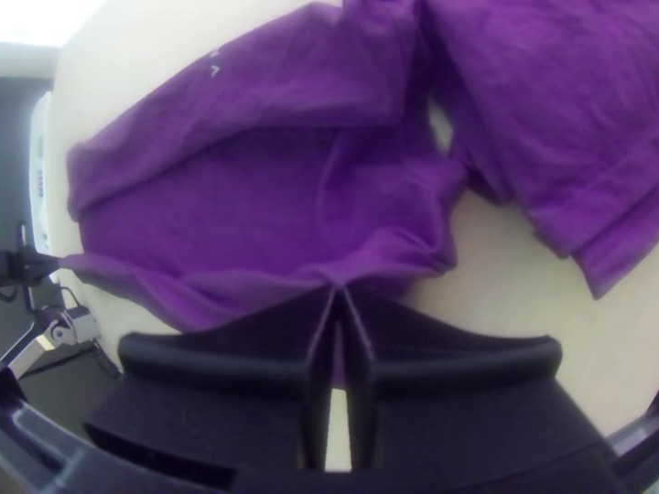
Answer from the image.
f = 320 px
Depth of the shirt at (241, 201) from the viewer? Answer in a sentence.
Looking through the camera, the shirt at (241, 201) is about 10.2 in away.
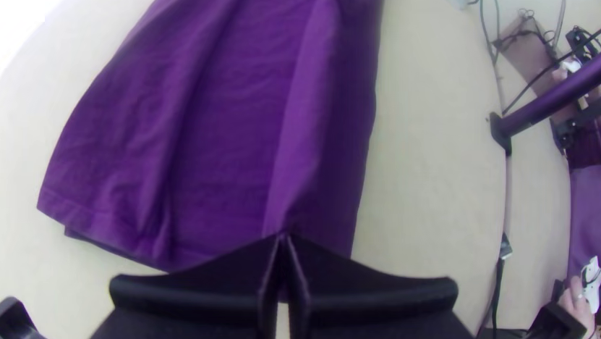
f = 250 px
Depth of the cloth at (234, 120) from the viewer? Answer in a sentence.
Looking through the camera, the cloth at (234, 120) is about 7.4 in away.
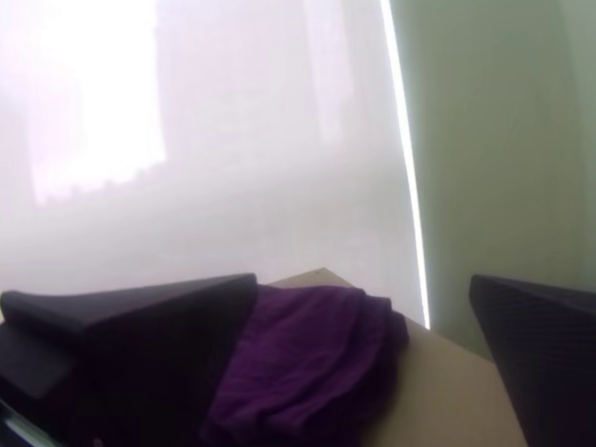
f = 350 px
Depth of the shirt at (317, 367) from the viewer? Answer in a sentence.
Looking through the camera, the shirt at (317, 367) is about 10.2 in away.
